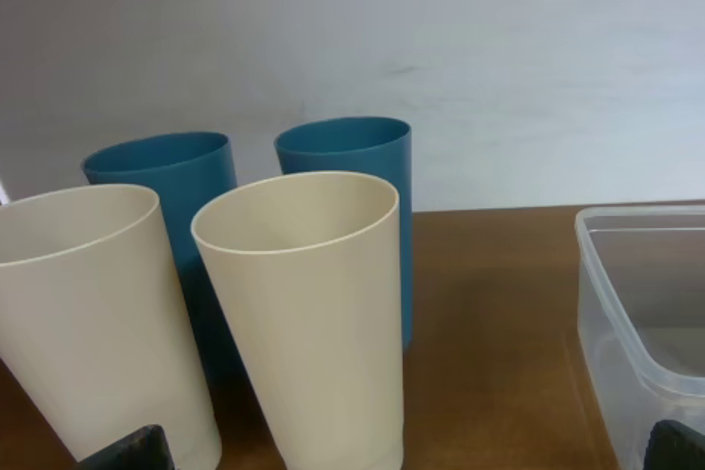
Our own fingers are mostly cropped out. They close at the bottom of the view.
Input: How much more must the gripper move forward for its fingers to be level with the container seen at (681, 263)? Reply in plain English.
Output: That'd be 260 mm.
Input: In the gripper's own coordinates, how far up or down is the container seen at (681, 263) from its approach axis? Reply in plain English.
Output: The TCP, moving up or down in the gripper's own frame to center on the container seen at (681, 263), needs to go 80 mm down.
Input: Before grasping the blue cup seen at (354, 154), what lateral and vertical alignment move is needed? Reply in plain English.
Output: Just 34 mm to the left and 9 mm up.
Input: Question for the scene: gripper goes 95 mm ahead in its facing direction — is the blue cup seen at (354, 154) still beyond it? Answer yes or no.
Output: Yes
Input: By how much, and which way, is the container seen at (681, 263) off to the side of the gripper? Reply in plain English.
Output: 197 mm to the right or so.
